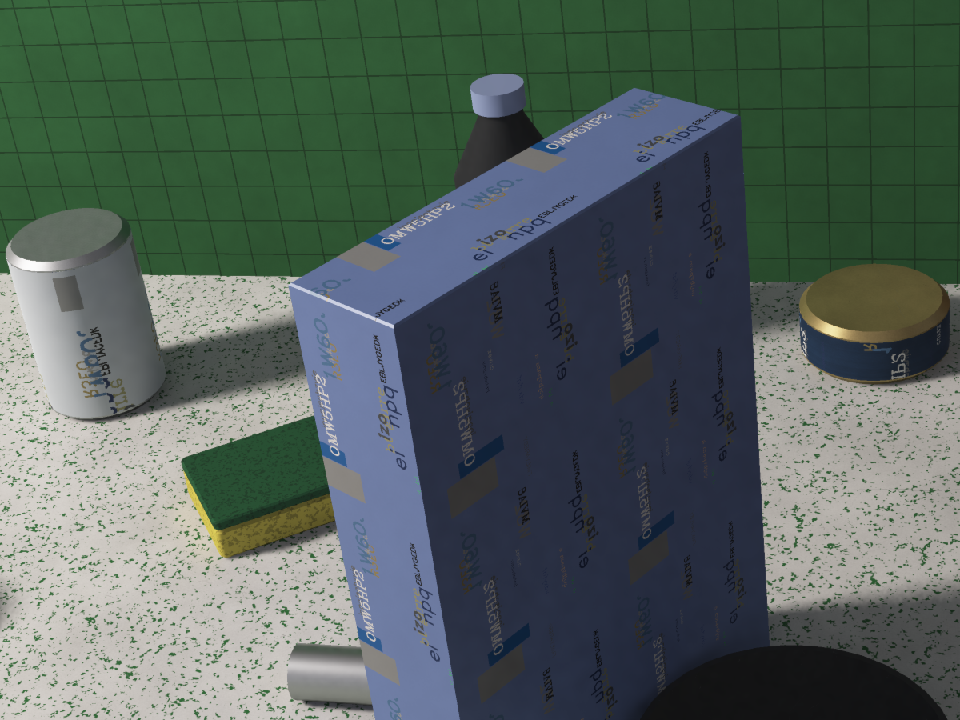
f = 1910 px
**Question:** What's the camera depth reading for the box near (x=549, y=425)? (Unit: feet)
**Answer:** 2.4 feet

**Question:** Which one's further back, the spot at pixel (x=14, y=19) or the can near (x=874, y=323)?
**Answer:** the spot at pixel (x=14, y=19)

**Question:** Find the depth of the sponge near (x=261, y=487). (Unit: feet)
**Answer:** 3.4 feet

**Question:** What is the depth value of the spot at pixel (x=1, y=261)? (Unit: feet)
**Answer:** 5.6 feet

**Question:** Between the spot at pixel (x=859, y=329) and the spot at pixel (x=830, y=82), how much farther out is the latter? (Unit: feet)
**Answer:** 1.2 feet

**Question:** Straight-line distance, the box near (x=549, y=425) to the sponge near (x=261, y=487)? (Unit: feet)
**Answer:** 1.1 feet

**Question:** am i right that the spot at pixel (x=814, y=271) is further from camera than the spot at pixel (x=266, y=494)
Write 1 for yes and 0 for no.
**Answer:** 1

